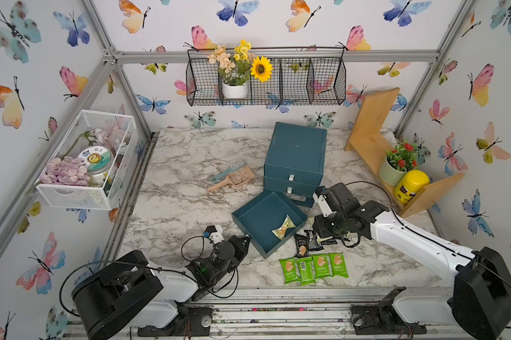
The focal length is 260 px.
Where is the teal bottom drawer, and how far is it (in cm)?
(259, 219), 95.0 cm
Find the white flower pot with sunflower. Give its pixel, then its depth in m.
(236, 67), 0.878 m
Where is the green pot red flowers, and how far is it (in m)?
(402, 158), 0.883 m
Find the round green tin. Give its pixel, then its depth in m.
(98, 160), 0.665 m
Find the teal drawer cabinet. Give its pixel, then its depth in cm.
(294, 161), 83.9 cm
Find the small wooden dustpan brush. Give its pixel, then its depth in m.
(238, 175), 1.082 m
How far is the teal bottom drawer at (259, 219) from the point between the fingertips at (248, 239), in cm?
9.4
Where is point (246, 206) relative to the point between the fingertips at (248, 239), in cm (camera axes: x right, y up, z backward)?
-0.8, 10.2, -4.4
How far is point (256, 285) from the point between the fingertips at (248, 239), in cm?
14.4
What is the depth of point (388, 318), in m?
0.652
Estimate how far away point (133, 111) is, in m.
1.121
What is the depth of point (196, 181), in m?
1.064
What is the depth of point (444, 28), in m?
0.894
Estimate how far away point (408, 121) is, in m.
1.184
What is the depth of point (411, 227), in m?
0.535
